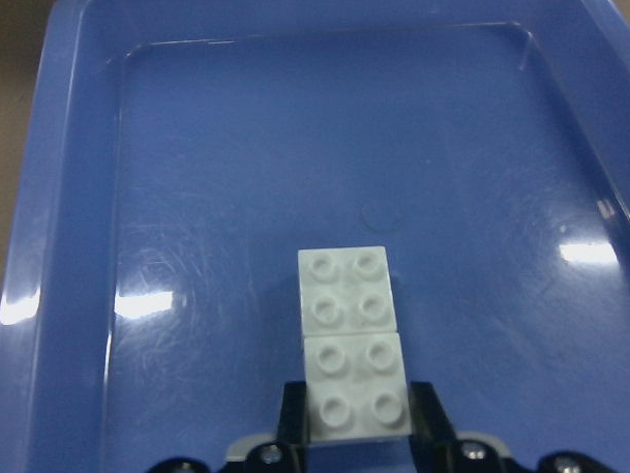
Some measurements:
**What is the distance between the camera and the point at x=298, y=230 (inches)? Format: JSON**
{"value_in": 7.9}

**What's the length of the vector from the point at x=119, y=343 to the point at x=185, y=171 (inches)? Format: JSON**
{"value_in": 3.1}

**How far away from the viewer does the point at x=612, y=51 sit (inches)? Format: JSON**
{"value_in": 8.6}

**How far does the point at x=41, y=381 lie from the point of view of this shot (inches)? Format: JSON**
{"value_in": 5.6}

